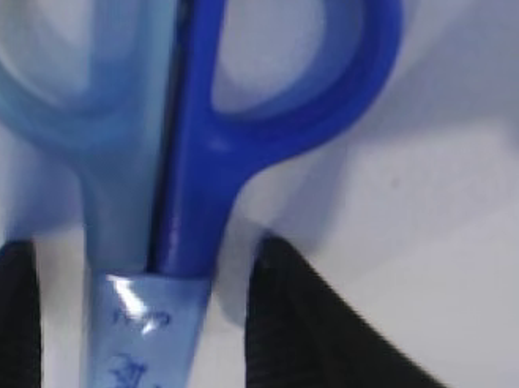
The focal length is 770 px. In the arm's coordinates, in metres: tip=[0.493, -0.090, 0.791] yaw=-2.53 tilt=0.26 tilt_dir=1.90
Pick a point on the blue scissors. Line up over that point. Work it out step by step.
Blue scissors: at (168, 147)
Where the gripper would land: (138, 262)
Gap right in the picture ≈ 0.004 m
Gap up in the picture ≈ 0.027 m
Picture right, in the arm's axes = (cos(yaw), sin(yaw)) = (cos(-2.53), sin(-2.53)) = (-0.819, -0.574)
Picture up, in the arm's axes = (-sin(yaw), cos(yaw)) = (0.574, -0.819)
Move = gap right · picture right + gap up · picture up = 0.004 · (-0.819, -0.574) + 0.027 · (0.574, -0.819) = (0.012, -0.024) m
New position = tip + move = (0.493, -0.090) + (0.012, -0.024) = (0.505, -0.114) m
Length of the move = √(0.012² + (-0.024)²) = 0.027 m
Already lined up (within 0.02 m)? 0.027 ≥ 0.02, so no
